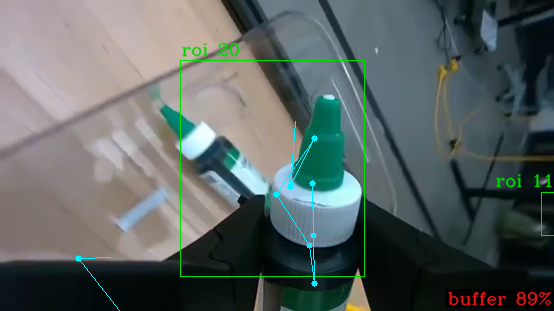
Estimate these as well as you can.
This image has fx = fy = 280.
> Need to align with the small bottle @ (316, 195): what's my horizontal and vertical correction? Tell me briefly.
I'd say 0.0 cm right and 1.9 cm up.
